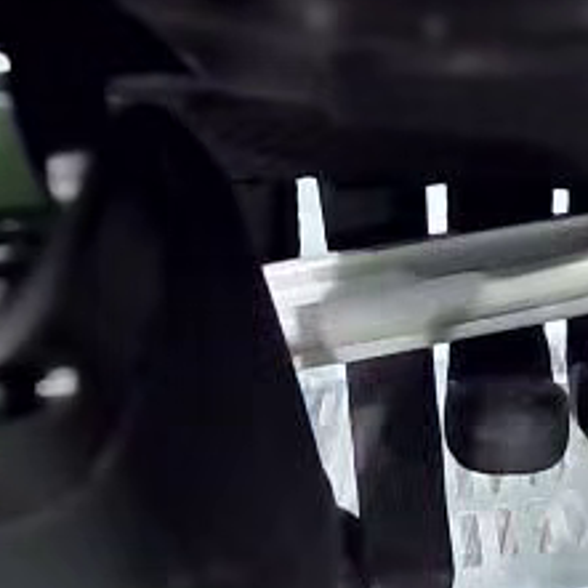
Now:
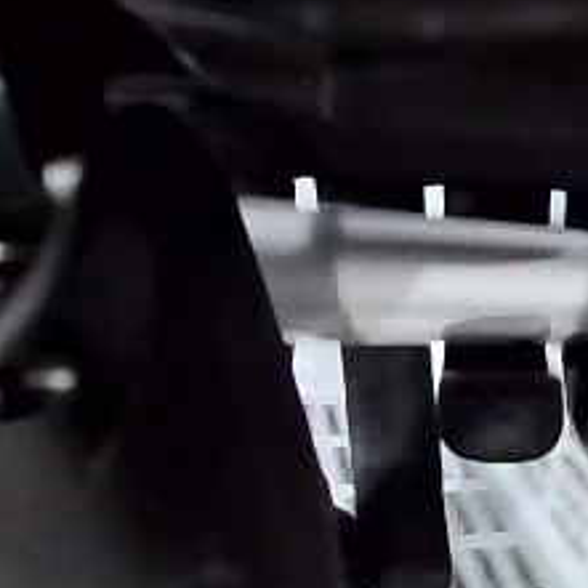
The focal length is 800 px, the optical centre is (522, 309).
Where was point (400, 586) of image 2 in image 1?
on the gripper
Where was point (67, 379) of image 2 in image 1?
on the gripper
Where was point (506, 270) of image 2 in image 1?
moved
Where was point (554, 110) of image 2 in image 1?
on the gripper
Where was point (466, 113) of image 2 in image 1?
on the gripper
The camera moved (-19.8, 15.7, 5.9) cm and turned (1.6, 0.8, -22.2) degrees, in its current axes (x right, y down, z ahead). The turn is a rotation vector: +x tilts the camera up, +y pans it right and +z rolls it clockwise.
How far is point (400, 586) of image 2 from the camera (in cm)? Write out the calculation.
Same point in image 1: it moves with the camera, so can't triangulate
Estimated depth: about 10.2 cm
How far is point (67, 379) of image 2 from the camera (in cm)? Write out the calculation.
Same point in image 1: it moves with the camera, so can't triangulate
Estimated depth: about 4.2 cm
